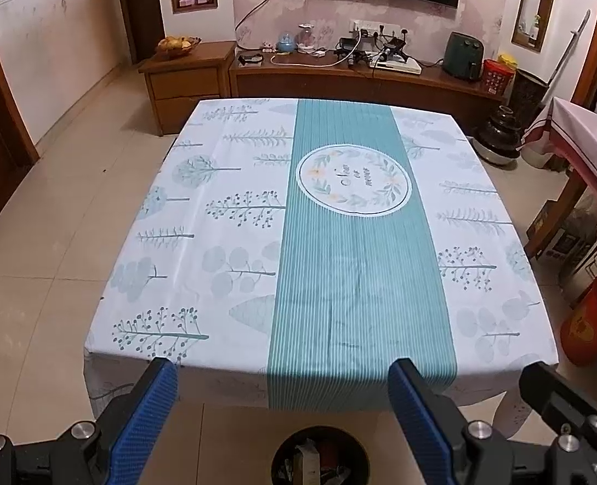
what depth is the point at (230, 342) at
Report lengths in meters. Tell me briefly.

Close to 0.39 m.

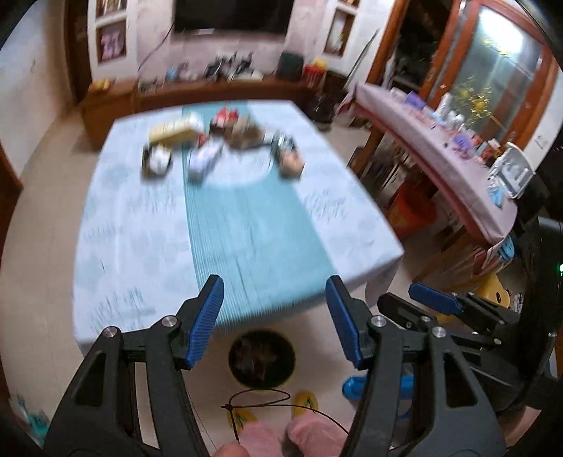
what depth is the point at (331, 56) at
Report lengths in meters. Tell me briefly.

Close to 2.04 m.

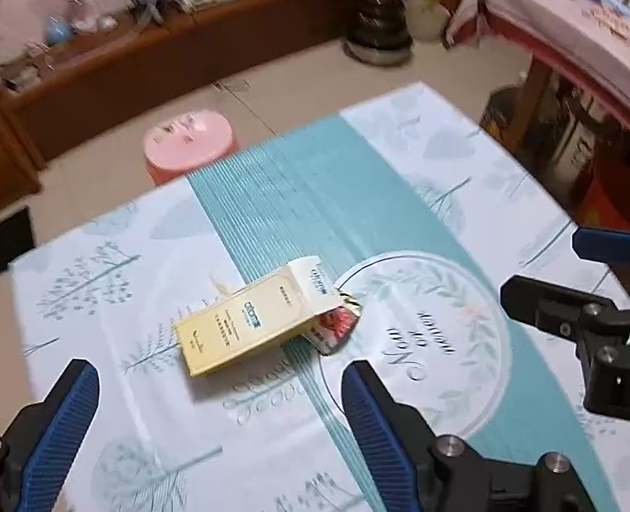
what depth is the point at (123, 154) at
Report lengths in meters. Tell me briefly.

Close to 1.53 m.

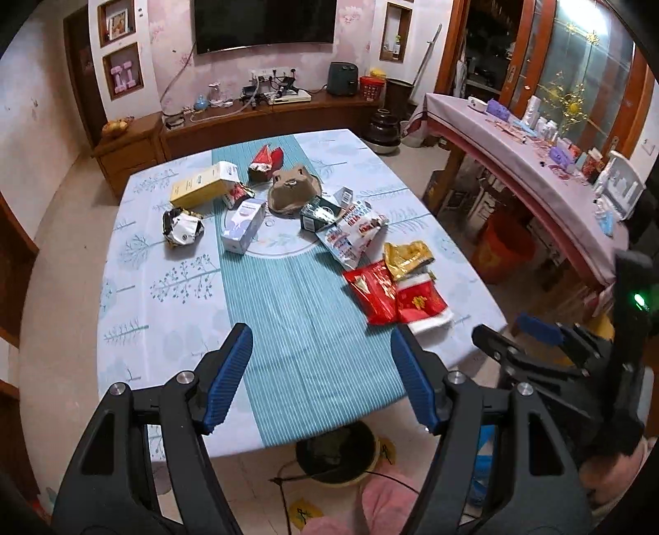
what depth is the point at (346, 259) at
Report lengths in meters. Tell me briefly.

Close to 0.39 m.

